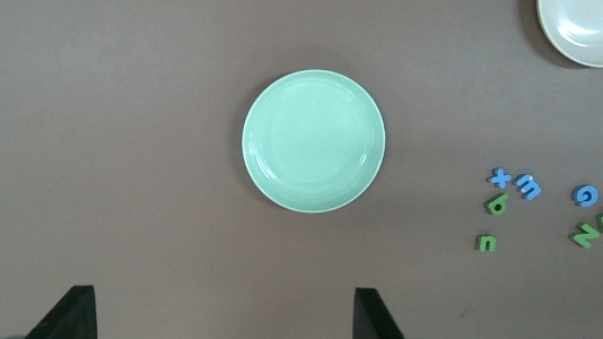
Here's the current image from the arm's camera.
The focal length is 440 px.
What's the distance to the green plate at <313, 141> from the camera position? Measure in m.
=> About 0.629 meters.
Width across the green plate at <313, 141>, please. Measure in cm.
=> It measures about 20.0 centimeters.
